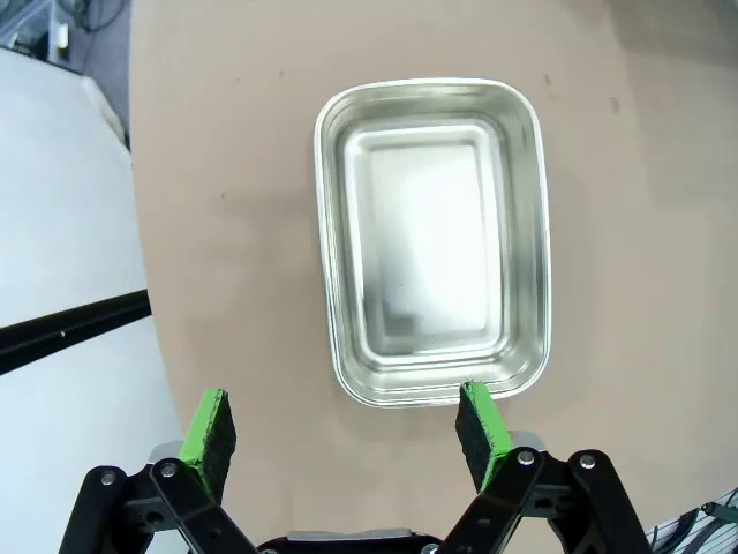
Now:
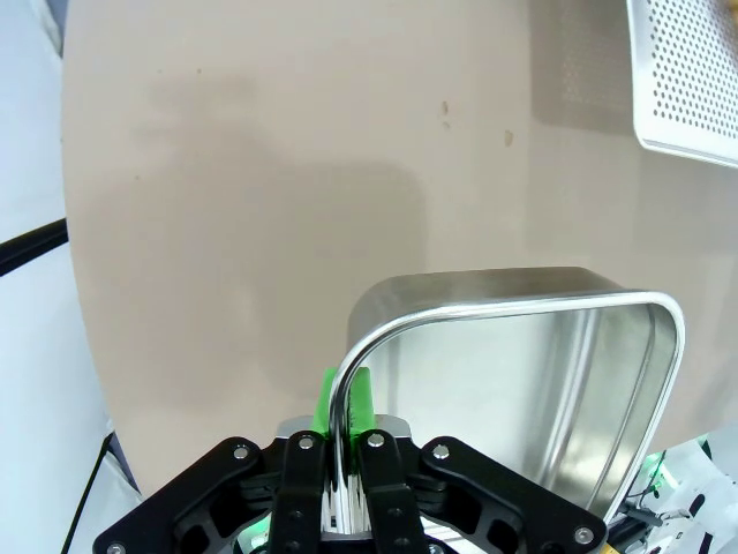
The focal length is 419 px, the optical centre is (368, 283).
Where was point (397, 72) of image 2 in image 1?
[490, 50]
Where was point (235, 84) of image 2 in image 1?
[323, 82]
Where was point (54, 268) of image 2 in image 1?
[138, 348]
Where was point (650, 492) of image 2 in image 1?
out of view
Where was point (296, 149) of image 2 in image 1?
[401, 141]
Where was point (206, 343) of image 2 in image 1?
[318, 382]
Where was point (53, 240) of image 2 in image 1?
[135, 311]
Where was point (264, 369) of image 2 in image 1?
[390, 408]
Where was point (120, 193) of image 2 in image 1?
[205, 214]
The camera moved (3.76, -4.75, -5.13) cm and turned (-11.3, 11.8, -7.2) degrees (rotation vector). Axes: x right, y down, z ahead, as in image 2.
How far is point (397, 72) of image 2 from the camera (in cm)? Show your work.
In image 1: (490, 50)
Lens distortion: too large to triangulate
Depth ~ 28.9 cm
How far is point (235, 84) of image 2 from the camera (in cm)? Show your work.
In image 1: (323, 82)
Lens distortion: too large to triangulate
Depth ~ 27.8 cm
